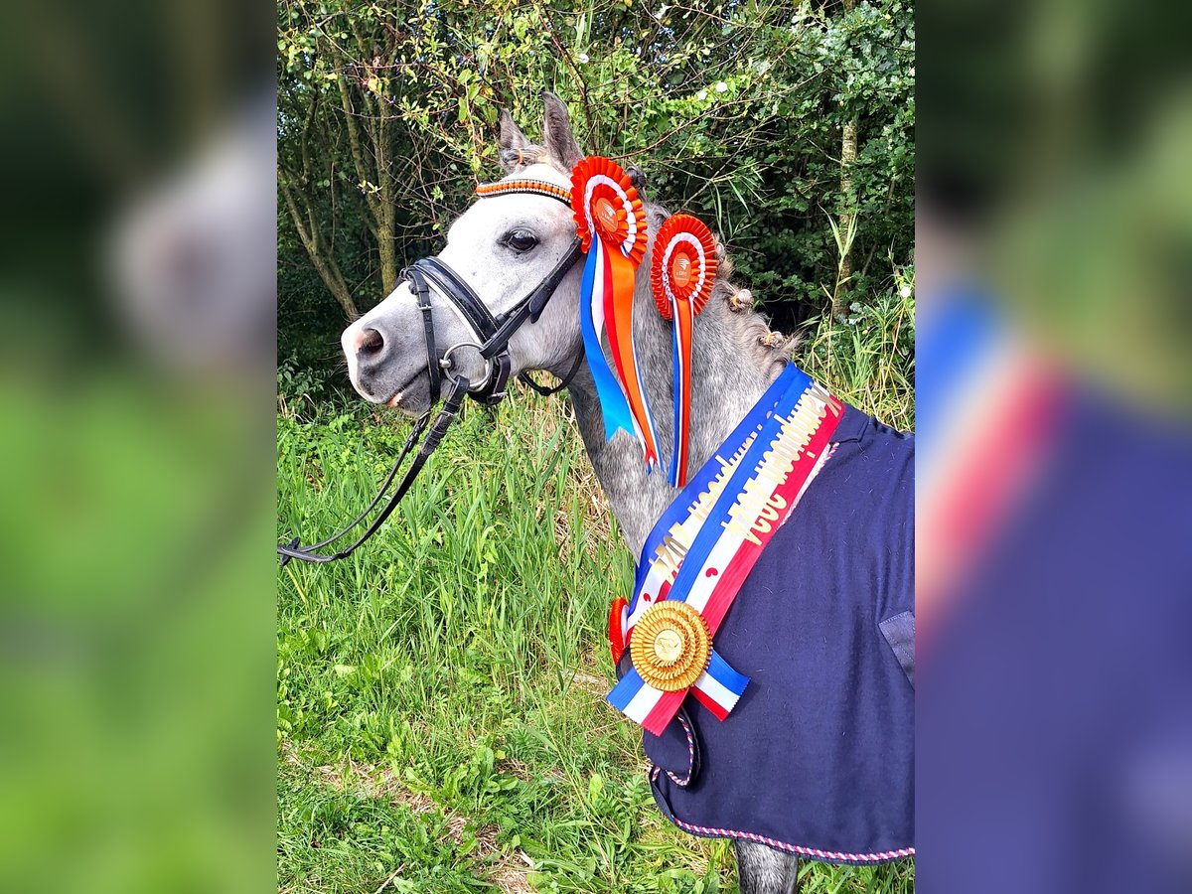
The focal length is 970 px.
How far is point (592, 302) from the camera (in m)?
1.330
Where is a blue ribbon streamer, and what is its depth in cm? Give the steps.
Location: (596, 354)
Endpoints: (594, 237), (610, 440)
Apparent size = √((610 − 594)² + (440 − 237)²) = 204 px
Physical size ≈ 27.9 cm
Depth = focal length × physical size ÷ apparent size = 970 × 27.9 ÷ 204 = 132.7 cm
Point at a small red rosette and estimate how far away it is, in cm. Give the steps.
Location: (683, 263)
Endpoints: (671, 318), (687, 215)
Apparent size = √((687 − 671)² + (318 − 215)²) = 104 px
Physical size ≈ 14.3 cm
Depth = focal length × physical size ÷ apparent size = 970 × 14.3 ÷ 104 = 133.4 cm
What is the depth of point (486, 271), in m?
1.361
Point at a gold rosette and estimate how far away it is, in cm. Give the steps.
Location: (670, 646)
Endpoints: (668, 691), (673, 601)
Apparent size = √((673 − 668)² + (691 − 601)²) = 90 px
Physical size ≈ 11.4 cm
Depth = focal length × physical size ÷ apparent size = 970 × 11.4 ÷ 90 = 122.9 cm
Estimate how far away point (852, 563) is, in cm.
118.5
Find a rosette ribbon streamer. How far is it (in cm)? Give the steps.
Location: (612, 292)
Endpoints: (597, 156), (650, 469)
Apparent size = √((650 − 597)² + (469 − 156)²) = 317 px
Physical size ≈ 43.2 cm
Depth = focal length × physical size ÷ apparent size = 970 × 43.2 ÷ 317 = 132.2 cm
